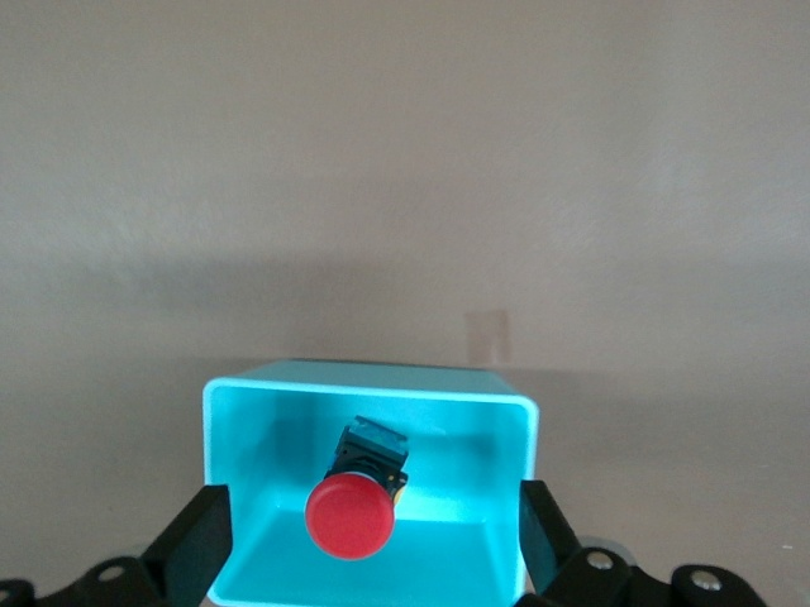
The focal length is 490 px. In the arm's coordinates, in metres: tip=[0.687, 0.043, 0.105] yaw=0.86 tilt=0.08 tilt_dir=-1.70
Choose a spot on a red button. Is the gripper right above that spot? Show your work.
Red button: at (348, 516)
Where the gripper would land: (405, 389)
Error right in the picture ≈ -0.020 m
Error up in the picture ≈ -0.035 m
Picture right, in the arm's axes = (cos(yaw), sin(yaw)) = (cos(0.86), sin(0.86)) = (0.652, 0.758)
Picture up, in the arm's axes = (-sin(yaw), cos(yaw)) = (-0.758, 0.652)
Move = error right × picture right + error up × picture up = -0.020 × (0.652, 0.758) + (-0.035) × (-0.758, 0.652) = (0.013, -0.038) m
Goal = tip + move = (0.687, 0.043) + (0.013, -0.038) = (0.700, 0.005) m
Length of the move = √(0.013² + (-0.038)²) = 0.040 m
Lined up (within 0.02 m)? 0.040 ≥ 0.02, so no
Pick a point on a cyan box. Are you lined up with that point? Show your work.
Cyan box: at (367, 378)
Where the gripper would land: (405, 389)
Error right in the picture ≈ -0.016 m
Error up in the picture ≈ 0.018 m
Picture right, in the arm's axes = (cos(yaw), sin(yaw)) = (cos(0.86), sin(0.86)) = (0.652, 0.758)
Picture up, in the arm's axes = (-sin(yaw), cos(yaw)) = (-0.758, 0.652)
Move = error right × picture right + error up × picture up = -0.016 × (0.652, 0.758) + 0.018 × (-0.758, 0.652) = (-0.024, 0.000) m
Goal = tip + move = (0.687, 0.043) + (-0.024, 0.000) = (0.663, 0.043) m
Length of the move = √((-0.024)² + 0.000²) = 0.024 m
Lined up (within 0.02 m)? 0.024 ≥ 0.02, so no
